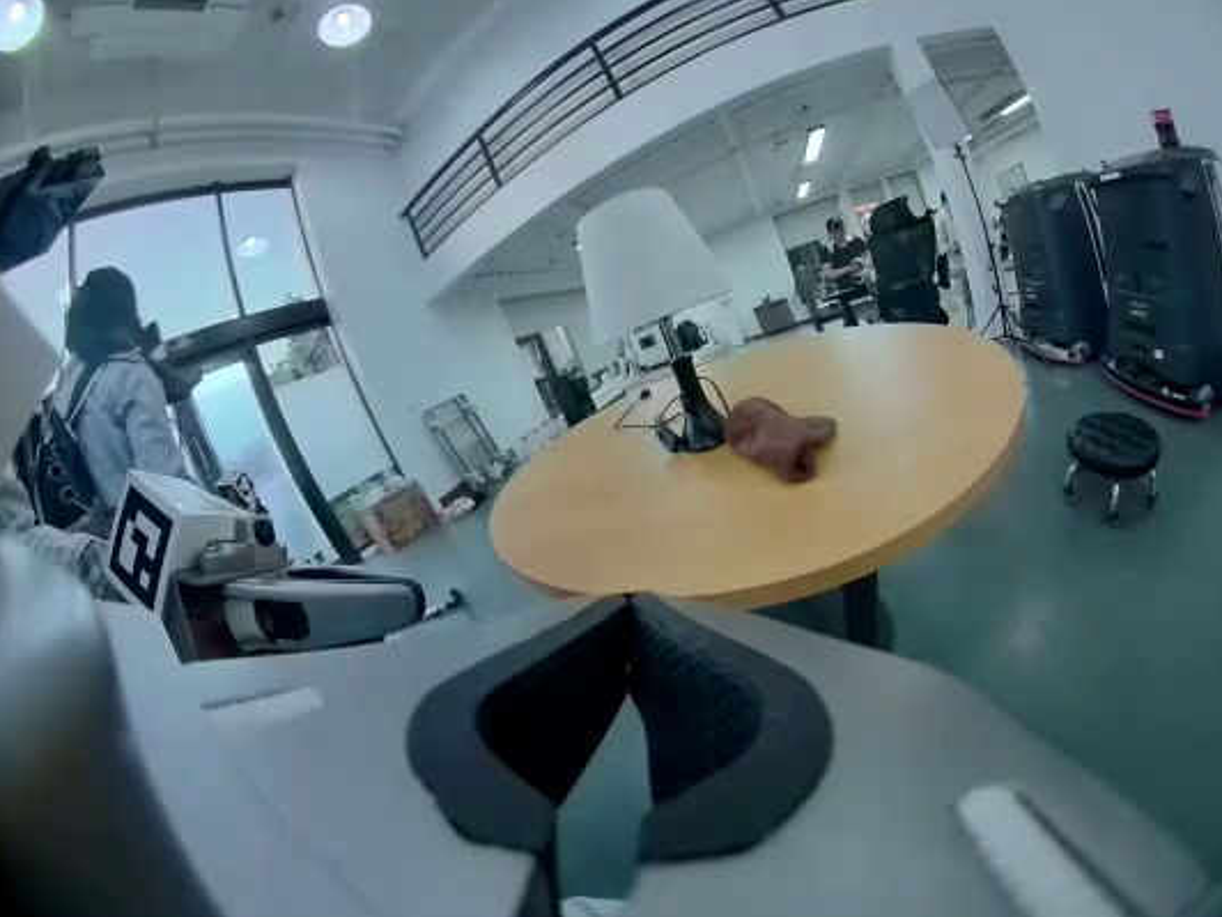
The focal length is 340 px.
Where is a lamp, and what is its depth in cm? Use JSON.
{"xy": [655, 260], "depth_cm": 38.0}
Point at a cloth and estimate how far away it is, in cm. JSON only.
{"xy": [779, 433], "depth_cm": 35.6}
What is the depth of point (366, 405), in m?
3.113
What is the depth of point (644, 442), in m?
0.619
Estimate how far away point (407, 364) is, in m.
3.386
